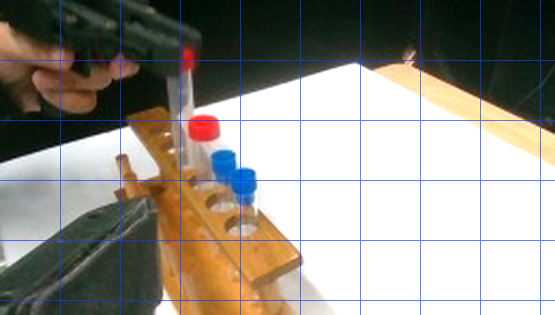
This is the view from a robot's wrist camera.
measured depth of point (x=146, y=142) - 405 mm
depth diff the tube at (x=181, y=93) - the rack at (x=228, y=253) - 48 mm
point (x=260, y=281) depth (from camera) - 267 mm
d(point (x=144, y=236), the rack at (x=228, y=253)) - 209 mm
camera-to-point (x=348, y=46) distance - 1618 mm
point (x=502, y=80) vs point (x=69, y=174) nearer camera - point (x=69, y=174)
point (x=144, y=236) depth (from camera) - 84 mm
